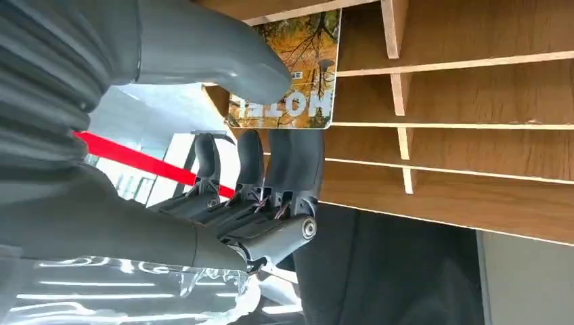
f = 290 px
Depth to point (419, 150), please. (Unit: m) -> ~0.140 m
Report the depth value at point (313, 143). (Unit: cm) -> ~14.3 cm
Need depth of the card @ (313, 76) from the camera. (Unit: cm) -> ~12.7 cm
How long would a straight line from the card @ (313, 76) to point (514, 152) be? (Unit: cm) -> ~9.0 cm
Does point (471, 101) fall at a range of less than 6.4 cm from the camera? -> Nope
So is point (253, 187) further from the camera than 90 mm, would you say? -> Yep
